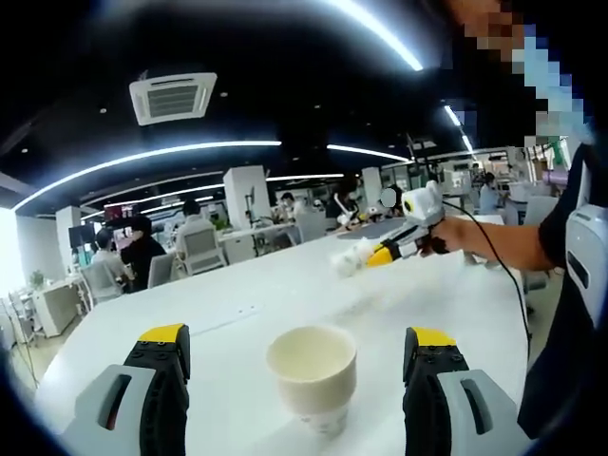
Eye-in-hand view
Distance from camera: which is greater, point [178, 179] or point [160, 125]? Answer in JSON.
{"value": "point [178, 179]"}
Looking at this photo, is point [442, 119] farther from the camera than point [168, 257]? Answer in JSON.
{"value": true}
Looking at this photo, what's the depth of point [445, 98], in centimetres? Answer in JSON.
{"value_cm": 226}
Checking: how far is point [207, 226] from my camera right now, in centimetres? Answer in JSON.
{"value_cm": 227}
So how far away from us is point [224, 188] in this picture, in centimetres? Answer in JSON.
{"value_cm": 613}
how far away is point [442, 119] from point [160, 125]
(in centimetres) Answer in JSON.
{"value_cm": 551}
